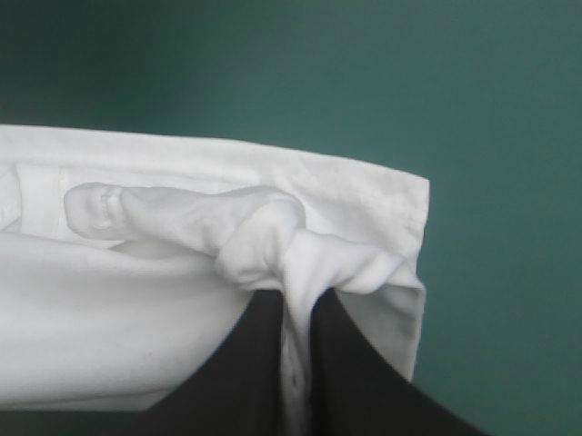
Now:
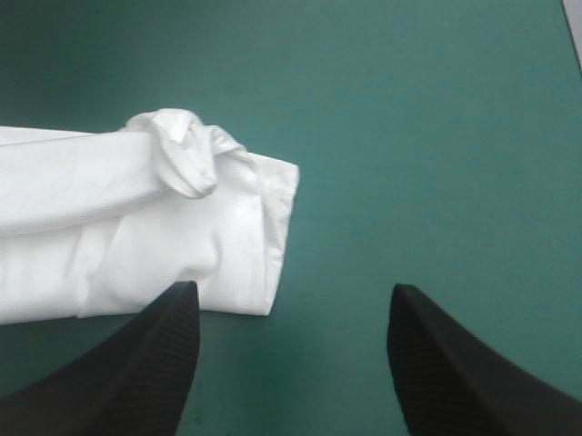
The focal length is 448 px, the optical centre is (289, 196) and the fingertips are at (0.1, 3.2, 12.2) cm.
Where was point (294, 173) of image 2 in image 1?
[424, 192]
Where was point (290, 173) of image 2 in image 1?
[419, 190]
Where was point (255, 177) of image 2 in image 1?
[371, 196]
